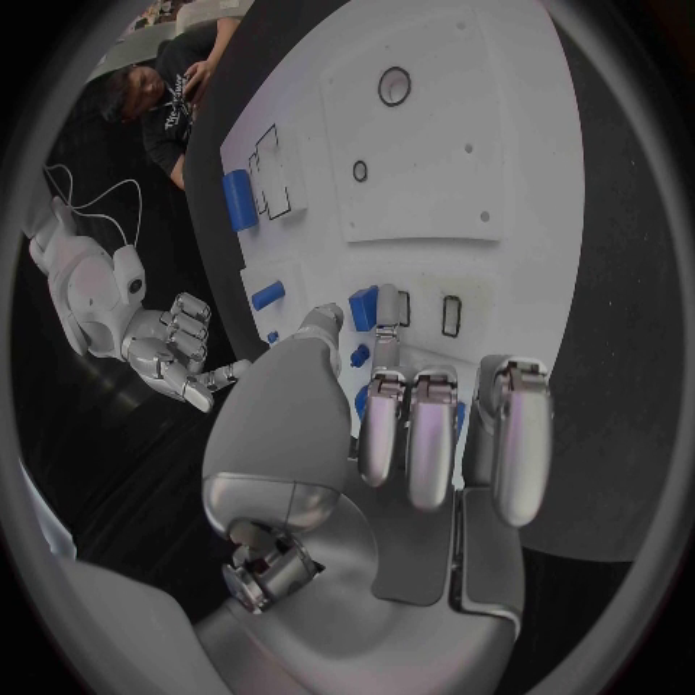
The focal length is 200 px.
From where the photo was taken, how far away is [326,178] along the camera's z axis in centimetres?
14.0

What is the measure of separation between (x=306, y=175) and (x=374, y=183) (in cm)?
7.4

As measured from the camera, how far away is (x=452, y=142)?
7.7 cm

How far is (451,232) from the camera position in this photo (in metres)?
0.100

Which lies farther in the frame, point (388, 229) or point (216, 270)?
point (216, 270)

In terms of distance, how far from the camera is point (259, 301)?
7.64 inches

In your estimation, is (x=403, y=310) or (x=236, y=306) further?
(x=236, y=306)

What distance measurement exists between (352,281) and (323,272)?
0.137 ft

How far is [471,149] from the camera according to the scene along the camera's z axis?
0.074 metres

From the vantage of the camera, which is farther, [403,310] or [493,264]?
[403,310]

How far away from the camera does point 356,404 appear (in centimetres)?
21.8

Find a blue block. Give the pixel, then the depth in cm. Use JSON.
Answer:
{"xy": [364, 307], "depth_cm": 13.0}

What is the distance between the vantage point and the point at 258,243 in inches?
9.26

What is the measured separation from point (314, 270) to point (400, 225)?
10.1 cm

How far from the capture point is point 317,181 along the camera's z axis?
0.145 metres

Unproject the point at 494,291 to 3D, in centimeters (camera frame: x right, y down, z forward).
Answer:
(8.6, -2.8, 9.8)

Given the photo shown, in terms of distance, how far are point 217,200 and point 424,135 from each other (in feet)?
1.195

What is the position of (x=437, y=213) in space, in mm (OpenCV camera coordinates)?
(52, -64, 100)
